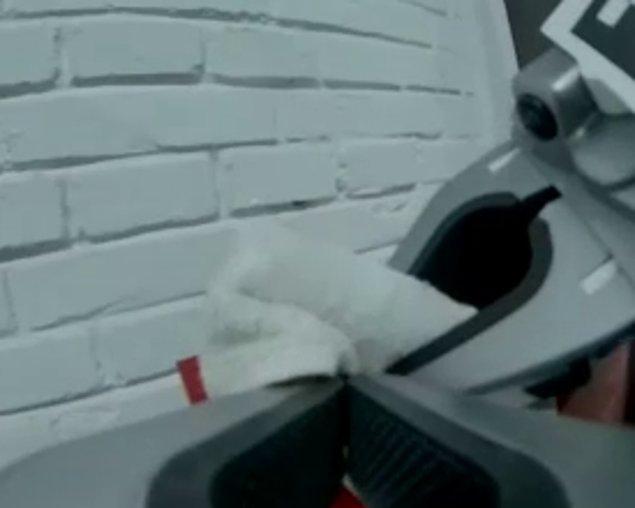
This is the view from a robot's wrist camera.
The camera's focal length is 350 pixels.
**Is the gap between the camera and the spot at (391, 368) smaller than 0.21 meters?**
Yes

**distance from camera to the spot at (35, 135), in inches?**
Roughly 8.5 inches

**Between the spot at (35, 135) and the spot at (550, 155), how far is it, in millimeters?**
Roughly 326 millimeters

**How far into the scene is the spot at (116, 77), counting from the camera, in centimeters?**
Roughly 24.0 centimeters

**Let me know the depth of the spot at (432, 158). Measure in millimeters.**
Roughly 426 millimeters

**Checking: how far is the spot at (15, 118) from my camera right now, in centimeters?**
Roughly 20.6 centimeters

